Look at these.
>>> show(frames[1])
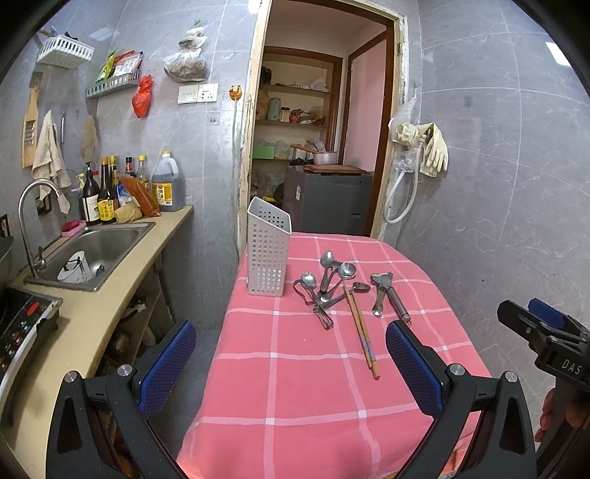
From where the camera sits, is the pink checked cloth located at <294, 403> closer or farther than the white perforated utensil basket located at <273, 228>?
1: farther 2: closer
2: closer
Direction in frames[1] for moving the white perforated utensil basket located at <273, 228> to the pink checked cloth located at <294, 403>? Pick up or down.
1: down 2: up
1: down
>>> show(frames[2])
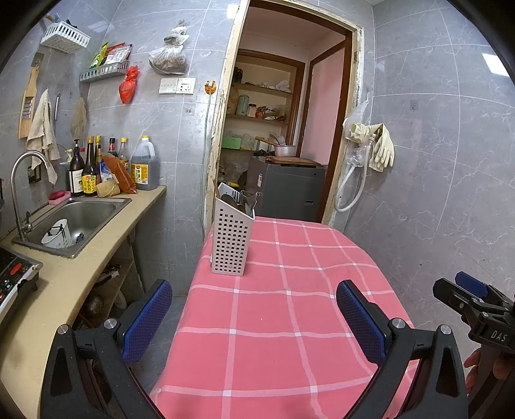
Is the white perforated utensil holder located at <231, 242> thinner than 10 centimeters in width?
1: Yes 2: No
1: Yes
